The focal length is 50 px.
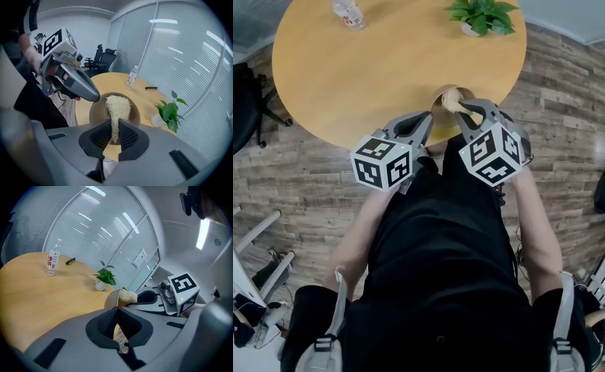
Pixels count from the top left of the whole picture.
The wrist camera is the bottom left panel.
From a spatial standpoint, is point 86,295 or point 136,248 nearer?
point 86,295

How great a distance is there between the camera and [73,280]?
1.135 ft

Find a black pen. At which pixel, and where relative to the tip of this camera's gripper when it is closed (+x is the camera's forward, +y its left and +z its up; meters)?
(70, 260), offset (0.405, 0.542, 0.275)

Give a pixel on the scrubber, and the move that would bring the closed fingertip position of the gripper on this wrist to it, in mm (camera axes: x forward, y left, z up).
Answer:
(127,295), offset (22, -19, 13)

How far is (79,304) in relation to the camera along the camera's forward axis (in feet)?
0.787

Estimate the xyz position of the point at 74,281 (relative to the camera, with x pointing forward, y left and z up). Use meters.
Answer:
(0.342, 0.309, -0.016)

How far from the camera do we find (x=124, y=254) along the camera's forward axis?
1.061 meters

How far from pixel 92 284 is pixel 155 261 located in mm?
2083

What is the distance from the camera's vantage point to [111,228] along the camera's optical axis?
70.2 centimetres

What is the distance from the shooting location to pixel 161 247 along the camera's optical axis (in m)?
1.347

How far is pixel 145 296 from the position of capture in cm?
16.6

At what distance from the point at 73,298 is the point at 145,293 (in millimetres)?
339

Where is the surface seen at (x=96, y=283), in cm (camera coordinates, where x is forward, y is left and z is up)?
(43.3, 16.2, -3.6)

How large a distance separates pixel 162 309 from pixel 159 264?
94.16 inches

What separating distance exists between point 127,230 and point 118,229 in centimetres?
17.7

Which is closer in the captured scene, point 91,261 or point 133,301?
point 133,301

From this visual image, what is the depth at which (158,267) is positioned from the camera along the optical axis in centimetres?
192.5

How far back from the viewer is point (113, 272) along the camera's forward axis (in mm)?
1183

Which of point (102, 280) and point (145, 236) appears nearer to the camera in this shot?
point (102, 280)
